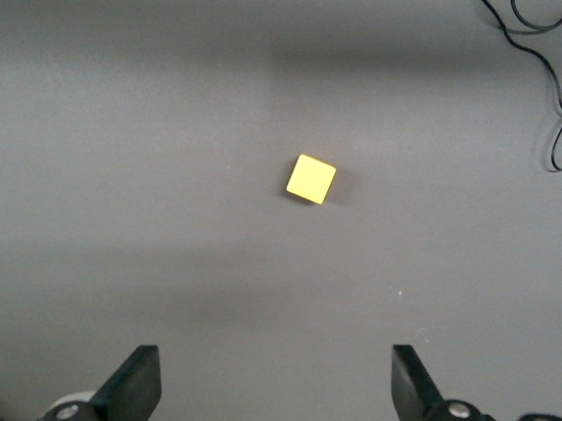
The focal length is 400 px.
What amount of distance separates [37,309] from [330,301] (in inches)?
18.00

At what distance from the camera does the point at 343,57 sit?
1.750 ft

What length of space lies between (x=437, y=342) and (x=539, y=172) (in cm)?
28.5

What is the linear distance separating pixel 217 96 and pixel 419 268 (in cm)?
37.8

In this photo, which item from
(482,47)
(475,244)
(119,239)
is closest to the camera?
(482,47)

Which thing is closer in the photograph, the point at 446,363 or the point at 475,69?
the point at 475,69

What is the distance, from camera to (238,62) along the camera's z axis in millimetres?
544

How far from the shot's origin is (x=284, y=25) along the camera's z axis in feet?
1.748

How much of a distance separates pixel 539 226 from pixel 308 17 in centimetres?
43.3

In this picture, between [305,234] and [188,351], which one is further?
[188,351]

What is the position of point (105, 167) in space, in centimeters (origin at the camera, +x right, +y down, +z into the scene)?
(-25.3, -6.3, 58.0)

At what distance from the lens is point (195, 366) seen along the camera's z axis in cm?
61.8

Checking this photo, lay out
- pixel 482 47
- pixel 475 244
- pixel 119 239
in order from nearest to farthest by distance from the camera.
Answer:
pixel 482 47
pixel 475 244
pixel 119 239

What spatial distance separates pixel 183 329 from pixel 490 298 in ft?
1.526

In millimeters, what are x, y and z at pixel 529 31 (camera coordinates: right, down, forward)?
(328, -237, 511)

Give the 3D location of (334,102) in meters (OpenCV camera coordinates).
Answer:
(0.074, -0.147, 0.543)

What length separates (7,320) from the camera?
63.0 centimetres

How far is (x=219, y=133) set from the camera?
1.840ft

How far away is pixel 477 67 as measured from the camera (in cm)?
52.2

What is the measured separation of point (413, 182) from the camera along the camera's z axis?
1.805ft

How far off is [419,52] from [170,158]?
373 millimetres

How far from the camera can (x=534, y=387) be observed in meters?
0.583

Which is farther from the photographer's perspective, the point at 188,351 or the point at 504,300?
the point at 188,351
